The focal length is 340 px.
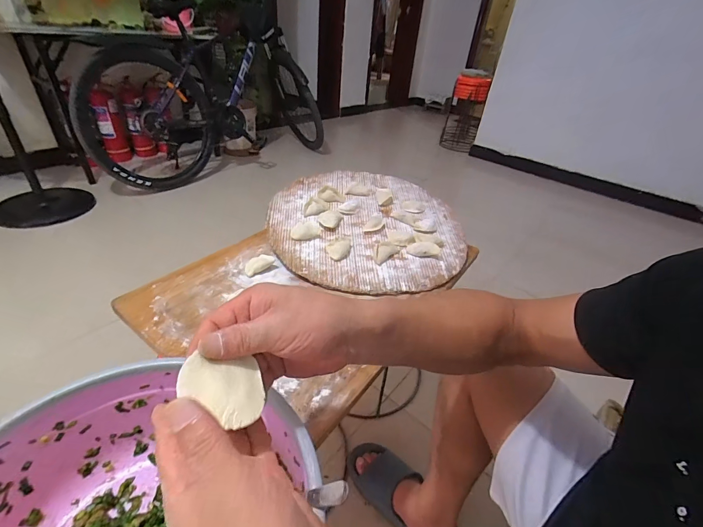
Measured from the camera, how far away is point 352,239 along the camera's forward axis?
0.694 meters

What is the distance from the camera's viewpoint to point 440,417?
1.925 ft

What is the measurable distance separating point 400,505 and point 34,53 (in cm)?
242.5

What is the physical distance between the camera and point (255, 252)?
66.3 cm

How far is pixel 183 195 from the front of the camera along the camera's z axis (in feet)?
5.978

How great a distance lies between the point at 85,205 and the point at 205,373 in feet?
6.205

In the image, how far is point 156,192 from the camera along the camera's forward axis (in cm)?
177.5

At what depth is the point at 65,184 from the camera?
5.867 ft

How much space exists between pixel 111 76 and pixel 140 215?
2.964 feet

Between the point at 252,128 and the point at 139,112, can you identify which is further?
the point at 252,128

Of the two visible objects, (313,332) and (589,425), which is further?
(589,425)

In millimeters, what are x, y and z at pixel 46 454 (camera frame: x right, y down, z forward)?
(-283, 178, 316)

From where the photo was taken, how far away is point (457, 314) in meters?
0.350

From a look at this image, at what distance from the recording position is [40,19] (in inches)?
65.88

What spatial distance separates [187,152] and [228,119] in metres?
0.334

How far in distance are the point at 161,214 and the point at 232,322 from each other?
1.810 m

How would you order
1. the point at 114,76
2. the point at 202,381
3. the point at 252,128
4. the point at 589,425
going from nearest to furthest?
the point at 202,381 → the point at 589,425 → the point at 114,76 → the point at 252,128

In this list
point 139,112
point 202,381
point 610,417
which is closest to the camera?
point 202,381

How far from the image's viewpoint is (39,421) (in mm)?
305

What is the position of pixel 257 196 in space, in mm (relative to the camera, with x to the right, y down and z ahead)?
(-570, -406, 2057)

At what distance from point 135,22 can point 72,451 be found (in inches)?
95.58

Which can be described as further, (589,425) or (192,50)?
(192,50)

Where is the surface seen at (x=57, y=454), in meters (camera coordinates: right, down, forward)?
(-0.279, 0.181, 0.323)
